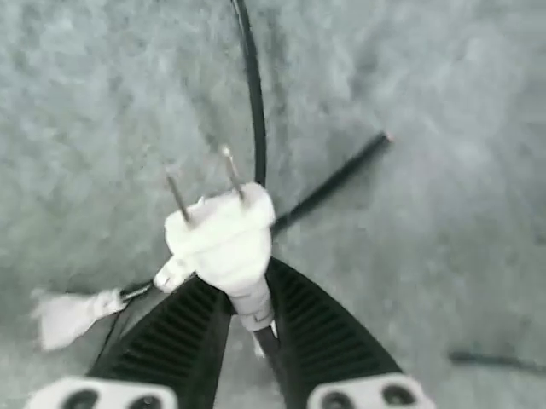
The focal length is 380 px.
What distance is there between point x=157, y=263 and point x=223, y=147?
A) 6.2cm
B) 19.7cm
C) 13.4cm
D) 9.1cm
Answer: A
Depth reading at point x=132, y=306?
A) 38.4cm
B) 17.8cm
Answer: B
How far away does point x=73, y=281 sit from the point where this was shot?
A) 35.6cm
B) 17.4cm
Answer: B
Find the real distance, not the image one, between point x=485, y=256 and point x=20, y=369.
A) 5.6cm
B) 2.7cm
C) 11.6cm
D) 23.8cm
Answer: D
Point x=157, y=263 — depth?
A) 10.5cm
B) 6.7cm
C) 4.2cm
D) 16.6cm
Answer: D
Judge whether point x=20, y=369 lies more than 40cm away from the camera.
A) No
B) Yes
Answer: A
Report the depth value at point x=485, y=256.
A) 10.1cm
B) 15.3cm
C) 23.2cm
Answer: B
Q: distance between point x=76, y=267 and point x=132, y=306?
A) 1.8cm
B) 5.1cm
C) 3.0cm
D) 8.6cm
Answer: C
